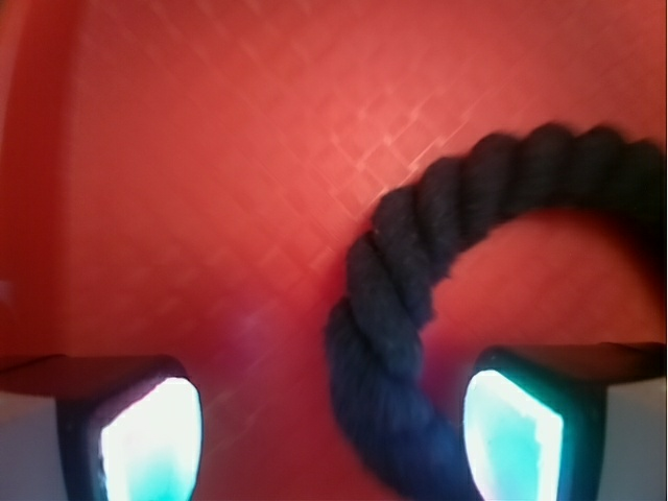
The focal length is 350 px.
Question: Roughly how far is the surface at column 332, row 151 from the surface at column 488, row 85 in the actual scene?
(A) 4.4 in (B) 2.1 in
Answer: B

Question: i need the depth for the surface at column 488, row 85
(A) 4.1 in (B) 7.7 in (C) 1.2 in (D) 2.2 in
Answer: A

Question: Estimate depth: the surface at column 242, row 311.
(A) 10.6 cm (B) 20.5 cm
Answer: A

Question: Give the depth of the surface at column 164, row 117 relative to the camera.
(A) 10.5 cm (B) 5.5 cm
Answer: A

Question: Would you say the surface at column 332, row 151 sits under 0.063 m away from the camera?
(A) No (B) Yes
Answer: A

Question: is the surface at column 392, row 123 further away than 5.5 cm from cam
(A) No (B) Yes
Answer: B

